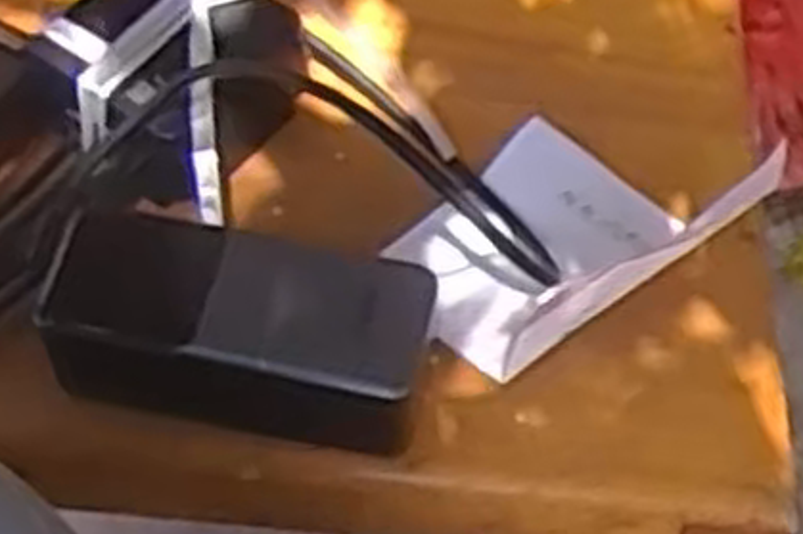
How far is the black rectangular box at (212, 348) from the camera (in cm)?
51.2
